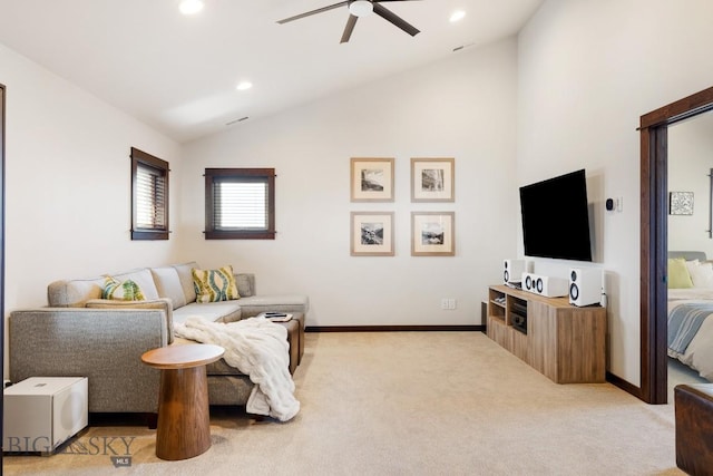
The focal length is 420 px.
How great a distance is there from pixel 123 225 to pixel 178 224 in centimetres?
139

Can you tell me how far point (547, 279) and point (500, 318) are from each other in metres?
1.11

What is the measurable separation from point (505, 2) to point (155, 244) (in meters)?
4.67

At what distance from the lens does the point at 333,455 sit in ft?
7.67

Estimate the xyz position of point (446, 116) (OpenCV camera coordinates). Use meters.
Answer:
(1.18, -1.60, 5.50)

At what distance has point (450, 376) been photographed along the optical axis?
3705mm

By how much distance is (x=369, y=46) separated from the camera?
173 inches

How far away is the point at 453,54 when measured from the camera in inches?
213

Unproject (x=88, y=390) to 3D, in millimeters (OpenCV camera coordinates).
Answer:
(-1695, 966, 2650)

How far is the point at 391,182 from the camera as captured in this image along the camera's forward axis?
5.49m

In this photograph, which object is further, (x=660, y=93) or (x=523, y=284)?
(x=523, y=284)

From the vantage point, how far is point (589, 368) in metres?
3.57

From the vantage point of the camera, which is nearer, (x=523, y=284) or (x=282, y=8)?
(x=282, y=8)

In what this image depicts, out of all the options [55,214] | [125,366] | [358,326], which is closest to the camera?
[125,366]

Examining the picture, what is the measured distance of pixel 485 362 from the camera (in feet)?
13.5

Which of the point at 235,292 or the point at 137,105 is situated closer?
the point at 137,105

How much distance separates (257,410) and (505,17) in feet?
15.8

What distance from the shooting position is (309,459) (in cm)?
229

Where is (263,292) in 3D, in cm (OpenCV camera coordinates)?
(-122, 71, 548)

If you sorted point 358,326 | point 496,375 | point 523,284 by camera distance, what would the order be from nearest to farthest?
point 496,375 < point 523,284 < point 358,326

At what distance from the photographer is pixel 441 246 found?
5500mm

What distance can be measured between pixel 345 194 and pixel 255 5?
9.02 feet

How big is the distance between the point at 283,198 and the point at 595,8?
3.87 metres
